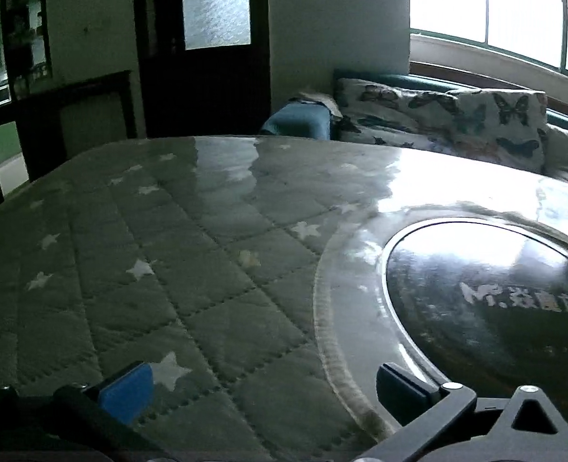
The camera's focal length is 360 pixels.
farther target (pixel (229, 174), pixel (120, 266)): pixel (229, 174)
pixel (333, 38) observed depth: 1.763 meters
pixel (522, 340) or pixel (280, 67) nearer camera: pixel (522, 340)
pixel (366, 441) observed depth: 0.127 meters
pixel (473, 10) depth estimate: 1.990 meters
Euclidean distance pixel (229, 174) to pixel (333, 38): 1.742 meters
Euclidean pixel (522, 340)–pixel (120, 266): 0.283 meters
